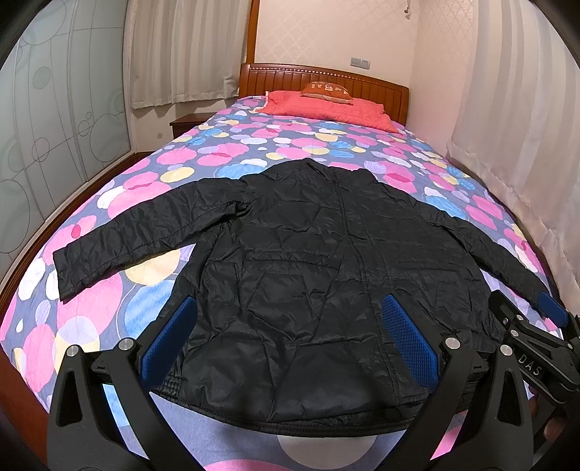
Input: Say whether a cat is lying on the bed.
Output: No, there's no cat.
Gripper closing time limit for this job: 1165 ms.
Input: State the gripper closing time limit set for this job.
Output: 1165 ms
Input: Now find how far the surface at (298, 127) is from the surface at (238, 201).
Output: 80.6 cm or so.
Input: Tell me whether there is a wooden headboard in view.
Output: Yes, there is a brown wooden headboard at the far end.
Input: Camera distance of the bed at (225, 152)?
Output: 68.2 cm.
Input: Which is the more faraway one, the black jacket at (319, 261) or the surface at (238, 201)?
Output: The surface at (238, 201) is deeper.
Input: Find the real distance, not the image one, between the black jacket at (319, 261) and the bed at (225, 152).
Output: That's roughly 55.2 cm.
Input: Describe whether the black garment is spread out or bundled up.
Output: It is spread out flat with its sleeves stretched to the sides.
